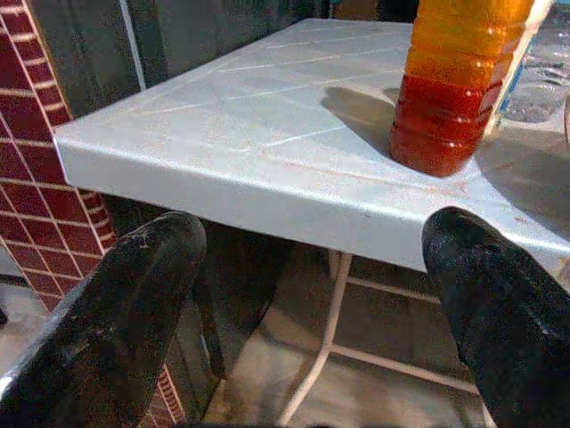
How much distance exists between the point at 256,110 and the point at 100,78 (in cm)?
15.8

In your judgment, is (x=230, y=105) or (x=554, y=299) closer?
(x=554, y=299)

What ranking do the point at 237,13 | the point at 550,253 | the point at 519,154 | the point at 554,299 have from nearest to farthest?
the point at 554,299
the point at 550,253
the point at 519,154
the point at 237,13

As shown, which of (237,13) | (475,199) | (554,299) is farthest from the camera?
(237,13)

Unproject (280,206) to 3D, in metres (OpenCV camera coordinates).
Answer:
(-0.005, -0.005, 0.239)

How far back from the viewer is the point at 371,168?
0.256m

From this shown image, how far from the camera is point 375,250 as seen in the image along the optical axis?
0.762 ft

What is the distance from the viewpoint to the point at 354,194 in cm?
22.8

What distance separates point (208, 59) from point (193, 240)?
18.77 inches

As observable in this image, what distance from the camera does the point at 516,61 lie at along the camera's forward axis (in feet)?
0.802

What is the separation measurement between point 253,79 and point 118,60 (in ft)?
0.475

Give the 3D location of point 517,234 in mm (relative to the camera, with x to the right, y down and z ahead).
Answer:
(129, 12, 202)

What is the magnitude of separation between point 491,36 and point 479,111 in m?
0.043

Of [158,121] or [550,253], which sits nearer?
[550,253]

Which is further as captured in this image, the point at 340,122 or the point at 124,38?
the point at 124,38

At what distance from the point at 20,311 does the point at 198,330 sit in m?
0.638

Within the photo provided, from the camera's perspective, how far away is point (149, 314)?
0.230 ft

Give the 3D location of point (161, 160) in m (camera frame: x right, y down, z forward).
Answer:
(-0.090, -0.038, 0.259)

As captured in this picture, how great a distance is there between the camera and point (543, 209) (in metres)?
0.223

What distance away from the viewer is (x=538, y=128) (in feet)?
1.064

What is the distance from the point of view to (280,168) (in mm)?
252

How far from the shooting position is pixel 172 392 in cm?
64.8
